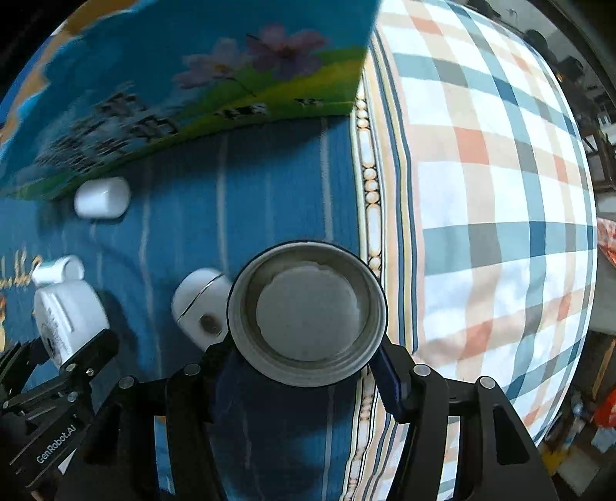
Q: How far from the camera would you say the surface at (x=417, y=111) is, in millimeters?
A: Roughly 116 millimeters.
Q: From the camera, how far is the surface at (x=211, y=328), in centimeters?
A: Looks like 12.6 centimeters.
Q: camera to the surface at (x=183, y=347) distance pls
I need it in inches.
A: Somewhere near 5.4 inches.
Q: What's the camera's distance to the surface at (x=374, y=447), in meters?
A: Roughly 0.132 meters from the viewpoint.
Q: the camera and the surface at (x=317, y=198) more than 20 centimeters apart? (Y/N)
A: N
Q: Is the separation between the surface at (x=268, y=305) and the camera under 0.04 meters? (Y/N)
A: N
